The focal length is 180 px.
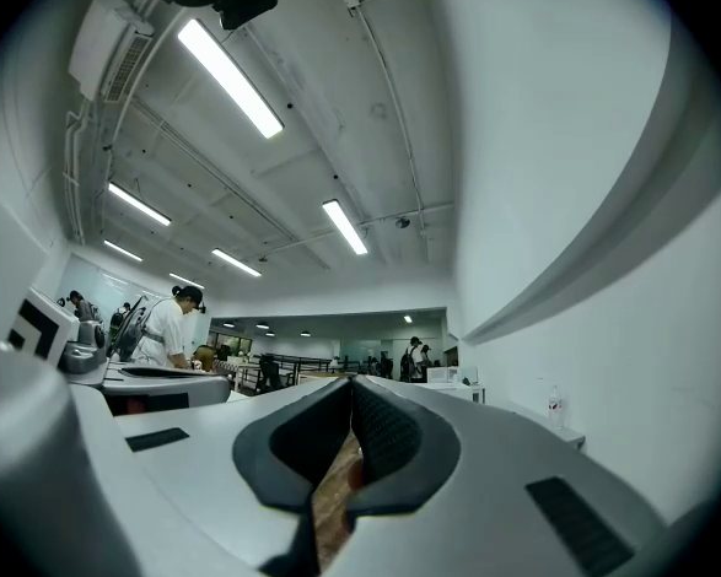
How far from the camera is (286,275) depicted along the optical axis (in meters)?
5.049

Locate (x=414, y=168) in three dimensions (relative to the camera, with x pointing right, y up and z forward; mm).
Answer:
(602, 1314, 1796)

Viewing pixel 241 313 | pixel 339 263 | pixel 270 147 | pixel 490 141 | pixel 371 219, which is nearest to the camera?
pixel 490 141

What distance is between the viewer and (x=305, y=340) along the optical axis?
17.353 feet

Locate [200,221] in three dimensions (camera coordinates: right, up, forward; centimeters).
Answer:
(-347.7, 145.6, 314.7)

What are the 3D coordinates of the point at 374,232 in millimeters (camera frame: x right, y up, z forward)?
(229, 937, 3034)

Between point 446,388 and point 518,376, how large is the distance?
791mm

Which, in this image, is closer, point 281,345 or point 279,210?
point 279,210

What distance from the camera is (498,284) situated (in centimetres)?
117.6

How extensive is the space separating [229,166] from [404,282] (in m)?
3.637

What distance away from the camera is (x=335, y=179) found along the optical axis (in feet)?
7.499

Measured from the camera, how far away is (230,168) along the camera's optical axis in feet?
6.553

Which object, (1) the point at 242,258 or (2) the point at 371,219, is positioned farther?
(1) the point at 242,258

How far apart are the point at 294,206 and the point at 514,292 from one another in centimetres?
302.9

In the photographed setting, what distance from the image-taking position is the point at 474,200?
4.483 ft

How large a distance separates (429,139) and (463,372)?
2996 millimetres

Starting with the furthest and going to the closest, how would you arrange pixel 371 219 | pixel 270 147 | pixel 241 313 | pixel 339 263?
pixel 241 313 > pixel 339 263 > pixel 371 219 > pixel 270 147

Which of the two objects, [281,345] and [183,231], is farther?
[281,345]

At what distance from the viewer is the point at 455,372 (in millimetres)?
2652

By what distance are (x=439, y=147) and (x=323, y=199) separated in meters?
1.738

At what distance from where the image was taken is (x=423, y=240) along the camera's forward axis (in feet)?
10.441

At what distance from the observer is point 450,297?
3.333 meters

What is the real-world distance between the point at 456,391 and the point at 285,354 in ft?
17.885
